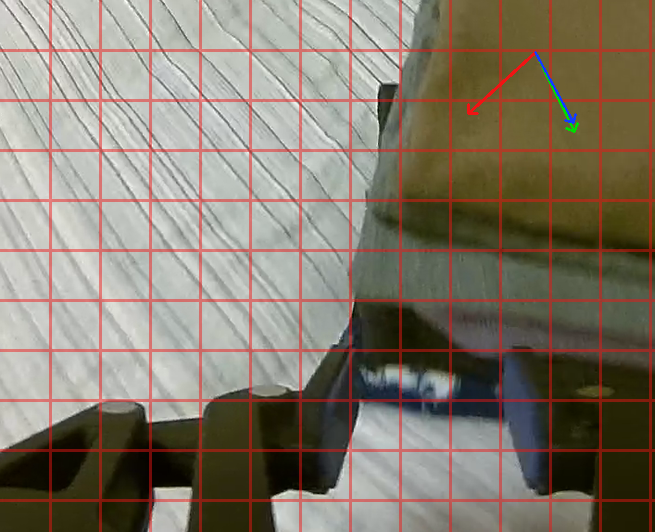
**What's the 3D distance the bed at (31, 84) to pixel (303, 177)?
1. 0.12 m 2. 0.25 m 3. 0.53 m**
2.

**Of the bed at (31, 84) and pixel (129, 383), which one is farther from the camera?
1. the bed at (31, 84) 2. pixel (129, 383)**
1.

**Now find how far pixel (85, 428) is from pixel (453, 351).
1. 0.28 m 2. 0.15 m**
1.

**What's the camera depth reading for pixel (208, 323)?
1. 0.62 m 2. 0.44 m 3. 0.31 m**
2.

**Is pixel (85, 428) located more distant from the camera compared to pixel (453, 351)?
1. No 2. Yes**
1.

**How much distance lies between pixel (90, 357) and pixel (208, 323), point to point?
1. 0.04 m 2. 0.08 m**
2.

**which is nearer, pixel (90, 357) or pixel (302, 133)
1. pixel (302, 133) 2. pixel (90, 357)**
2.

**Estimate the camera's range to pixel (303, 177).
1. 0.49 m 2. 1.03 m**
1.

